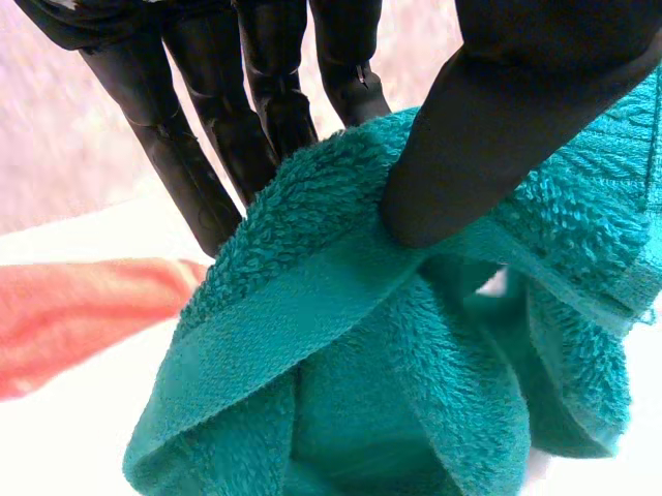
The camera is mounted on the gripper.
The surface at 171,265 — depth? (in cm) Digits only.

41.6

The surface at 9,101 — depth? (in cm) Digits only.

54.4

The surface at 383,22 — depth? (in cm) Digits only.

80.5

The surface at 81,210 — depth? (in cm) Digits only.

64.6

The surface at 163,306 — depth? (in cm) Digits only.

39.3

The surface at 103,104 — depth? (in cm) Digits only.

60.4

